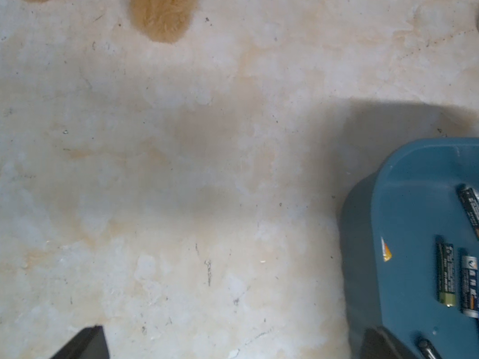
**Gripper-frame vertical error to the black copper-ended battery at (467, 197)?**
Down: 0.043 m

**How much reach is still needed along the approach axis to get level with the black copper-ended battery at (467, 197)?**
0.151 m

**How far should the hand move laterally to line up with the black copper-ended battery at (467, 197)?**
Right: 0.186 m

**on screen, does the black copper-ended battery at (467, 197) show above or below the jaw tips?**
Above

